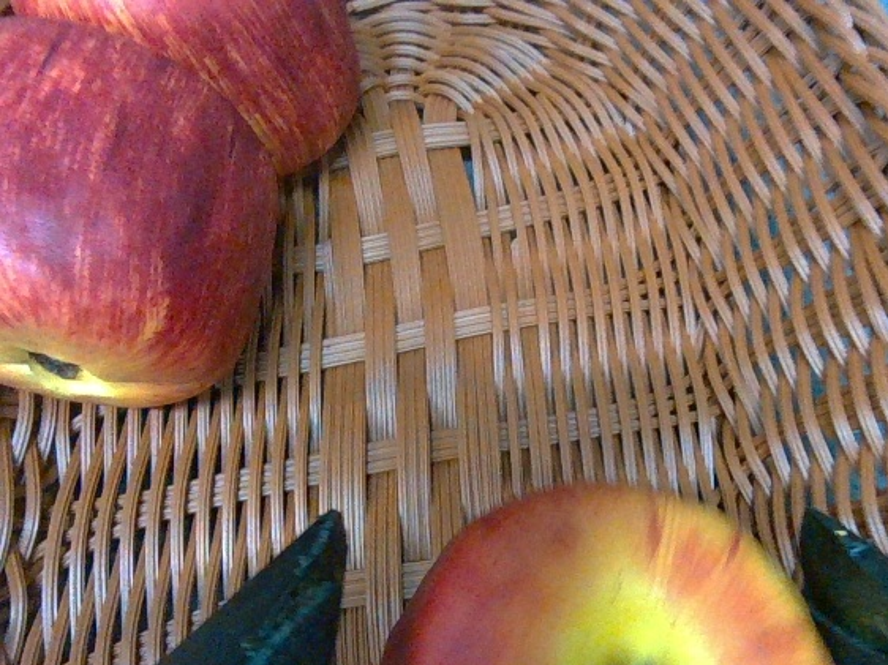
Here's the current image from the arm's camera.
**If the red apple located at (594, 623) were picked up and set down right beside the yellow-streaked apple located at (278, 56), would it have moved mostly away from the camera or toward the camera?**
away from the camera

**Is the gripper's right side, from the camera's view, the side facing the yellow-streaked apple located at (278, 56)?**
no

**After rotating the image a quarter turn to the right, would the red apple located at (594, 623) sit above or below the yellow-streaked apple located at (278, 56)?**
below

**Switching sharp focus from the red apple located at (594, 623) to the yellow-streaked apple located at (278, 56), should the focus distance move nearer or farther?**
farther

